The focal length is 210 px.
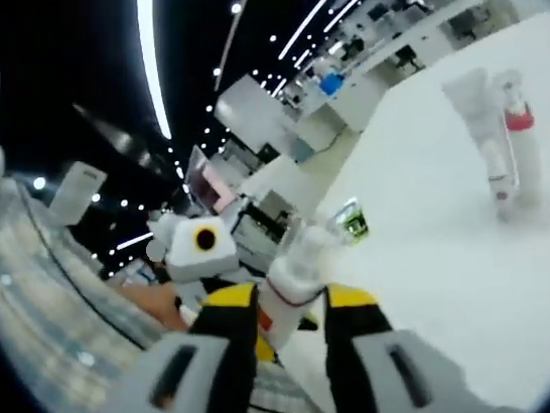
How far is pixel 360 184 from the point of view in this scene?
0.54 meters

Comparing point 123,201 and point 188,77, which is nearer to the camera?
point 188,77

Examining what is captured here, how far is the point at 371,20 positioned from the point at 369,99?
11.436 feet

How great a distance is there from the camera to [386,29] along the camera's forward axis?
9.719ft

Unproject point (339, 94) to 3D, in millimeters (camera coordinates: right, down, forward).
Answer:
(860, -1509, 2455)

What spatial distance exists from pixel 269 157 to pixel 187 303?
4944 mm

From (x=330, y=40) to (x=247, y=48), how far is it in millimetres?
2613

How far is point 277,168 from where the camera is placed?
214.5 cm

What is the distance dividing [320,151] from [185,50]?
3.12 metres

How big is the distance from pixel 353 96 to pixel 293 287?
288.3 cm

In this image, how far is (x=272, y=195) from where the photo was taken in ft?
6.99

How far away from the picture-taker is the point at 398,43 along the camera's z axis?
5.357 feet

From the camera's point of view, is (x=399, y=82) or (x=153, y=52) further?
(x=399, y=82)

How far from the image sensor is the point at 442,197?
269 millimetres

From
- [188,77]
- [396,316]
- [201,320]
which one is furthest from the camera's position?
[188,77]

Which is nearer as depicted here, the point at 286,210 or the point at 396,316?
the point at 396,316

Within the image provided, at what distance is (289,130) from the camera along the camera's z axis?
453.2 centimetres

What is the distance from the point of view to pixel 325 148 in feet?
12.41

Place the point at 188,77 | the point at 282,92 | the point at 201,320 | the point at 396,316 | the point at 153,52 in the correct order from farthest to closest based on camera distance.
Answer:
1. the point at 282,92
2. the point at 188,77
3. the point at 153,52
4. the point at 396,316
5. the point at 201,320

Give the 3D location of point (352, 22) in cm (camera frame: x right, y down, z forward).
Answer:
(187.6, -465.9, 355.3)

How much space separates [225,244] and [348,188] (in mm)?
457

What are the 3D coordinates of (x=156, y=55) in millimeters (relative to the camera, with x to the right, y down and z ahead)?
(-1299, -1543, 1537)

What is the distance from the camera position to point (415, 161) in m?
0.39
